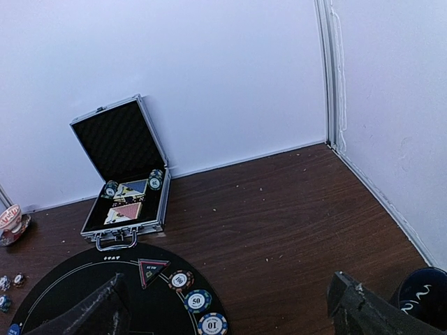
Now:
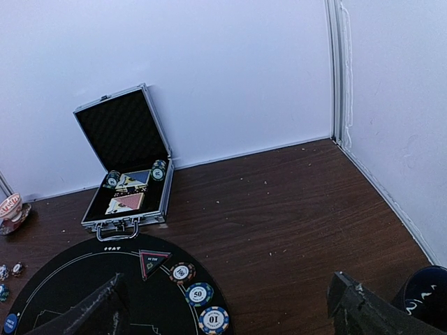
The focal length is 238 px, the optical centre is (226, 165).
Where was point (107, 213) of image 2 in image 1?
[105, 223]
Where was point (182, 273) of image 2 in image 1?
[181, 281]
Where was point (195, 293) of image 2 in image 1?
[194, 300]
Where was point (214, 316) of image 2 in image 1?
[212, 322]
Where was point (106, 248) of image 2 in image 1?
[106, 258]
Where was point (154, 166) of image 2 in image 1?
[151, 175]
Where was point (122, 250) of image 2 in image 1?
[121, 259]
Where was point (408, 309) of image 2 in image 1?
[404, 310]
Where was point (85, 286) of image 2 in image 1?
[86, 295]
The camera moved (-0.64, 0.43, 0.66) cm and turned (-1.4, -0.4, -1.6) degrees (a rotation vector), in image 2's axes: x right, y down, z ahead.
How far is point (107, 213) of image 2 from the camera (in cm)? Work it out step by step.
Same point in image 1: (105, 223)
Lens distortion: too large to triangulate
Depth by eye ~ 48.7 cm
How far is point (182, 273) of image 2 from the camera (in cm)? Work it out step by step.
Same point in image 1: (181, 281)
Lens distortion: too large to triangulate
Depth by eye ~ 34.5 cm
